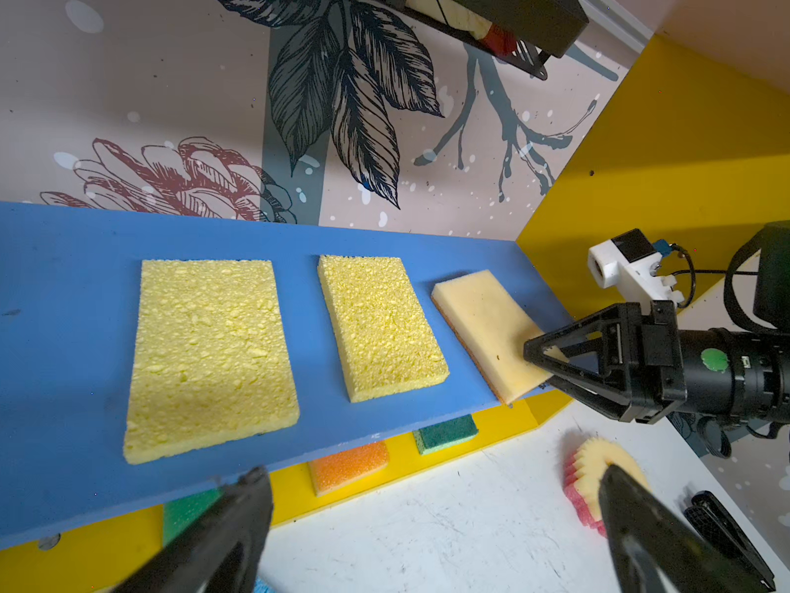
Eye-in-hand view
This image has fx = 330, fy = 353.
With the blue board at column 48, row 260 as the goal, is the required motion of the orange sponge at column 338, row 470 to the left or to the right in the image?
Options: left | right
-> left
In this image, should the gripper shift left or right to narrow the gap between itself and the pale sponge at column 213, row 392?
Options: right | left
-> left
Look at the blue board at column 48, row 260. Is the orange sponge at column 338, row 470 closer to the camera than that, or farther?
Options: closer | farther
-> farther
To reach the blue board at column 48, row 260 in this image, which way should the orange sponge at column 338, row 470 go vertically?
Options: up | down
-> up
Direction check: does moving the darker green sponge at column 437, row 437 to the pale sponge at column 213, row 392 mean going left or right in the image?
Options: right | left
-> left
